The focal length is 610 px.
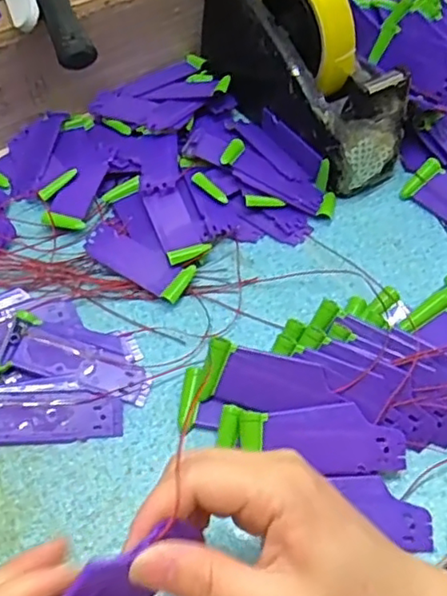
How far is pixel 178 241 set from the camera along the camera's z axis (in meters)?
0.419

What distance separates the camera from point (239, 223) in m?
0.437

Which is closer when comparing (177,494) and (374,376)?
(177,494)

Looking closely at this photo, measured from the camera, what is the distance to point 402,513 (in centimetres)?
32.1

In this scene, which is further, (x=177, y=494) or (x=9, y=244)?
(x=9, y=244)

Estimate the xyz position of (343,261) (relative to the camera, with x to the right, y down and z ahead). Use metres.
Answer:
(0.082, -0.025, 0.423)

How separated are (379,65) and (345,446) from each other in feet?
1.072

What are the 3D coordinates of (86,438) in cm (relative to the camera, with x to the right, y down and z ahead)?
(-7.8, 8.0, 34.9)

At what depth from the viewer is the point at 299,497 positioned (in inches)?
8.85

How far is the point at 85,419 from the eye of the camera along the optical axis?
350mm

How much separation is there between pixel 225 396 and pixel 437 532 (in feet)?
0.441

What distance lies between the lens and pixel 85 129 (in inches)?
18.85

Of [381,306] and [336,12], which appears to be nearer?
[381,306]

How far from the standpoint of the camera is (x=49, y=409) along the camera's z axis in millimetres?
350

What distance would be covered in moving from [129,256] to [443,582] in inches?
10.61

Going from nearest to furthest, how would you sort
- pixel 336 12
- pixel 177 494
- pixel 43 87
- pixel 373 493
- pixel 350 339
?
pixel 177 494 → pixel 373 493 → pixel 350 339 → pixel 336 12 → pixel 43 87

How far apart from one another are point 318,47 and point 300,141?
0.214 feet

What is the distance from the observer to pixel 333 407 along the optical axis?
337 mm

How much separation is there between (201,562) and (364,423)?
14.7 centimetres

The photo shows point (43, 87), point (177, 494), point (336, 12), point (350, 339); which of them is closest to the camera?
point (177, 494)

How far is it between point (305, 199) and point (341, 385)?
0.160 m

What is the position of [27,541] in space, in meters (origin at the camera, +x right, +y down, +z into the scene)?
(-0.102, 0.127, 0.318)

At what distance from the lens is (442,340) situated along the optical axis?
36.2 cm
